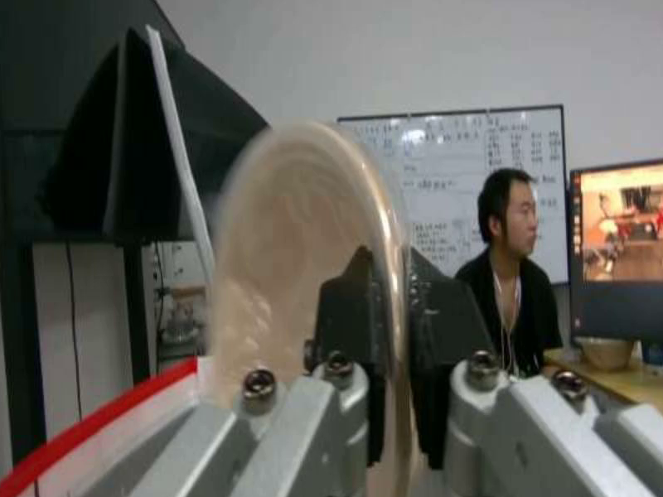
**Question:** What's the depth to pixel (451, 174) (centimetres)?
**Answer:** Its depth is about 251.1 cm.

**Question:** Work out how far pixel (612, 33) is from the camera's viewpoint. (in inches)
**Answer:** Its depth is about 101.3 in.

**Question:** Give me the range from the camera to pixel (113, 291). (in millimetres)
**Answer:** About 1180 mm.

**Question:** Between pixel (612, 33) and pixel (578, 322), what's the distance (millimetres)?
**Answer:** roughly 2270 mm

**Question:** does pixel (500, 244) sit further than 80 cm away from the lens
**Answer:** yep

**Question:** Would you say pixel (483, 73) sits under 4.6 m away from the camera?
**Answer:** yep

